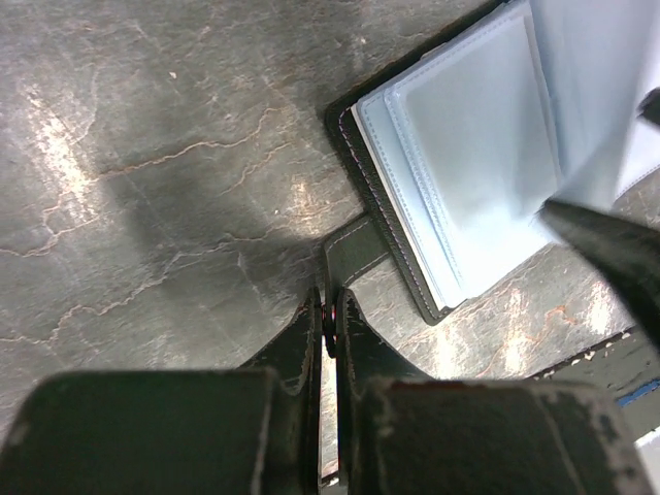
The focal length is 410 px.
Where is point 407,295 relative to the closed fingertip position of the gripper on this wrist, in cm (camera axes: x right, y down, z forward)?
(3.2, 0.0, 2.1)

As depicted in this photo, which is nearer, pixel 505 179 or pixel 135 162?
pixel 135 162

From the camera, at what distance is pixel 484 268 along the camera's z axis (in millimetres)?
170

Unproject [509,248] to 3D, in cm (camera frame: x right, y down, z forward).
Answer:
(7.3, 0.0, 17.0)

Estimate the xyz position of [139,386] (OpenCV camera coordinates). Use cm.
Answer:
(-1.6, 1.1, 3.3)

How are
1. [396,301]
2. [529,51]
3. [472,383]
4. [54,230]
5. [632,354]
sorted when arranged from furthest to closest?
1. [632,354]
2. [396,301]
3. [529,51]
4. [54,230]
5. [472,383]

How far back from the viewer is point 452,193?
0.15 m

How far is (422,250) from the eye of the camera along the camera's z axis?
0.16 m

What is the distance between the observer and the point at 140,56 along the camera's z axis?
0.344ft

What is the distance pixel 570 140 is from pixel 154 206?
152mm

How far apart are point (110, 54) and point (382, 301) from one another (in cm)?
12.2

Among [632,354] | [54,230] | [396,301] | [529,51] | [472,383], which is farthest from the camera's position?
[632,354]

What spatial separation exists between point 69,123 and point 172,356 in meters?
0.08

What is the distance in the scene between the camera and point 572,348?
234 mm

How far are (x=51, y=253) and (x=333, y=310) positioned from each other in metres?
0.08

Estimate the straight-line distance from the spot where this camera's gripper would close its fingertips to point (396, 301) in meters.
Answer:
0.03

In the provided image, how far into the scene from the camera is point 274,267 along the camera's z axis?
14.2 cm

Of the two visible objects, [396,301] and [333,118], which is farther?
[396,301]

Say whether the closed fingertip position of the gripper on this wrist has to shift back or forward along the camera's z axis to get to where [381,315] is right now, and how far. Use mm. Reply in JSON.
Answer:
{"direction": "forward", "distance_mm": 19}

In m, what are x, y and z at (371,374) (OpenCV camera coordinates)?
(0.007, 0.023, 0.075)

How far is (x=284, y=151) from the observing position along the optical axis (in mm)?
129

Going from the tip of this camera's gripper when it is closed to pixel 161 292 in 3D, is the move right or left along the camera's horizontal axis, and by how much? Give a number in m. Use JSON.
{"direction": "left", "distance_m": 0.054}

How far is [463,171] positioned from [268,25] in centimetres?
8.1

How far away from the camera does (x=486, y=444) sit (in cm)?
3.0

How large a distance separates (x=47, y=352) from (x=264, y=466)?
0.12 meters

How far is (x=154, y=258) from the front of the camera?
0.408ft

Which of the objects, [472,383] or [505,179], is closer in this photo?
[472,383]
